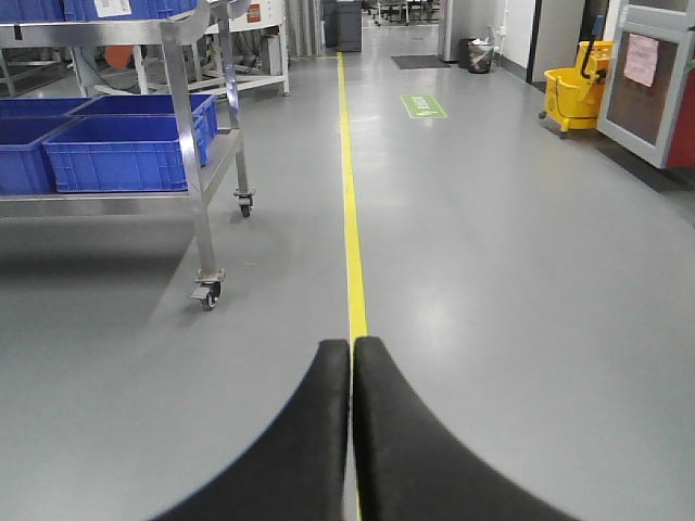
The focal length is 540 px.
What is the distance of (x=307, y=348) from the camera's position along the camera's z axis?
1575mm

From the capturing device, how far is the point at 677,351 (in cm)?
152.9

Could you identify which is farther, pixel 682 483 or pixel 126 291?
pixel 126 291

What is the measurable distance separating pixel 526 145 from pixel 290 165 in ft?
4.622

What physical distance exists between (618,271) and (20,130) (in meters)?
2.175

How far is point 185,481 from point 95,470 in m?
0.214

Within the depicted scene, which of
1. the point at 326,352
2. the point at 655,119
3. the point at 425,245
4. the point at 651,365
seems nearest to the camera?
the point at 326,352

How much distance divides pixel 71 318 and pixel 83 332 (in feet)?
0.337

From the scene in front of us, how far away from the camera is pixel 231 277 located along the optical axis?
1.947 metres

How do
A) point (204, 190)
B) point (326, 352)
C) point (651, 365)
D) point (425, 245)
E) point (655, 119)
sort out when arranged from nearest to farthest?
point (326, 352) → point (651, 365) → point (204, 190) → point (425, 245) → point (655, 119)

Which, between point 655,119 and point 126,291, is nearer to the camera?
point 126,291

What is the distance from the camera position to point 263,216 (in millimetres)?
2414

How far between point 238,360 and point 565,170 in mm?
2083

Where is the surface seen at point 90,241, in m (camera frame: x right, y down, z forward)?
(-1.041, -0.011, 2.238)

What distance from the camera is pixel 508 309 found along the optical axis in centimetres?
172.4

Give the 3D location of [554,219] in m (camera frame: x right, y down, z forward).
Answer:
(0.906, -0.104, 2.303)

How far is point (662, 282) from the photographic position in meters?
1.847

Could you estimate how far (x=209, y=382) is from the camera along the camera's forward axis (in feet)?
4.791

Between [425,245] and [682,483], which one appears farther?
[425,245]

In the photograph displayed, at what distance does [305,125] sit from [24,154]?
2288 mm

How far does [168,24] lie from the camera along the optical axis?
138.5 centimetres

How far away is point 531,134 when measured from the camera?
3427 millimetres

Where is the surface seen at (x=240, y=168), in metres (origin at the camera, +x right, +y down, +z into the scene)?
(-0.448, -0.331, 2.356)
